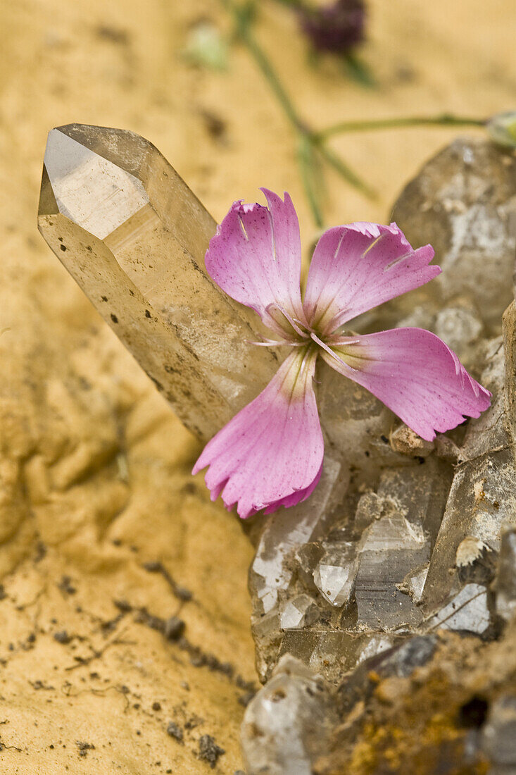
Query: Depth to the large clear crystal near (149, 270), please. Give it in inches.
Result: 3.6
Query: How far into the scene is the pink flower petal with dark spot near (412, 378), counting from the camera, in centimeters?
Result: 9.0
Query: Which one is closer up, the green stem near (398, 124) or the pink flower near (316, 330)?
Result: pink flower
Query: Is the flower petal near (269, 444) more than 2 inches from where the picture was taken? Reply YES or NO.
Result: YES
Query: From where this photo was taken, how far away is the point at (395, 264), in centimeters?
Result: 9.0
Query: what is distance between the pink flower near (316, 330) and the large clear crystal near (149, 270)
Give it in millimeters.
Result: 16
